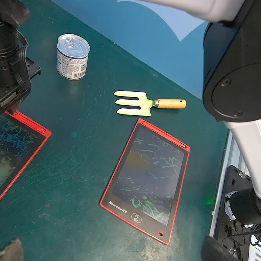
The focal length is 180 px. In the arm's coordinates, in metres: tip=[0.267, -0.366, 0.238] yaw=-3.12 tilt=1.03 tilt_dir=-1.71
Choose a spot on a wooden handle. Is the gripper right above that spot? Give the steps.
Wooden handle: at (172, 104)
Spot straight below the gripper: (74, 250)
Offset right in the picture: about 0.216 m
Offset up in the picture: about 0.306 m
Picture right, in the arm's axes = (cos(yaw), sin(yaw)) = (cos(-3.12), sin(-3.12)) = (-1.000, -0.022)
Picture up, in the arm's axes = (-sin(yaw), cos(yaw)) = (0.022, -1.000)
Move = offset right * picture right + offset up * picture up = 0.216 * (-1.000, -0.022) + 0.306 * (0.022, -1.000) = (-0.209, -0.311) m
New position = tip + move = (0.267, -0.366) + (-0.209, -0.311) = (0.058, -0.677) m
Distance to move = sqrt((-0.209)^2 + (-0.311)^2) = 0.375 m
Lined up (within 0.02 m)? 0.375 >= 0.02, so no
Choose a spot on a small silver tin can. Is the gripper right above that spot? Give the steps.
Small silver tin can: at (73, 56)
Spot straight below the gripper: (74, 250)
Offset right in the picture: about -0.044 m
Offset up in the picture: about 0.337 m
Picture right, in the arm's axes = (cos(yaw), sin(yaw)) = (cos(-3.12), sin(-3.12)) = (-1.000, -0.022)
Picture up, in the arm's axes = (-sin(yaw), cos(yaw)) = (0.022, -1.000)
Move = offset right * picture right + offset up * picture up = -0.044 * (-1.000, -0.022) + 0.337 * (0.022, -1.000) = (0.051, -0.336) m
New position = tip + move = (0.267, -0.366) + (0.051, -0.336) = (0.318, -0.702) m
Distance to move = sqrt(0.051^2 + (-0.336)^2) = 0.340 m
Lined up (within 0.02 m)? 0.340 >= 0.02, so no
